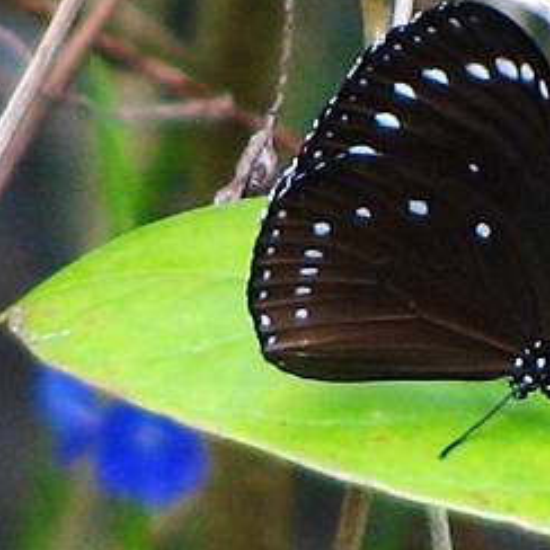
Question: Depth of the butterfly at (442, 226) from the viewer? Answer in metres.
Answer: around 0.346 metres

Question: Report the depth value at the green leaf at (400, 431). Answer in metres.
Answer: around 0.324 metres

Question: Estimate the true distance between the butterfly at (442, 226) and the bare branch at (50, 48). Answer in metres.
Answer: around 0.052 metres

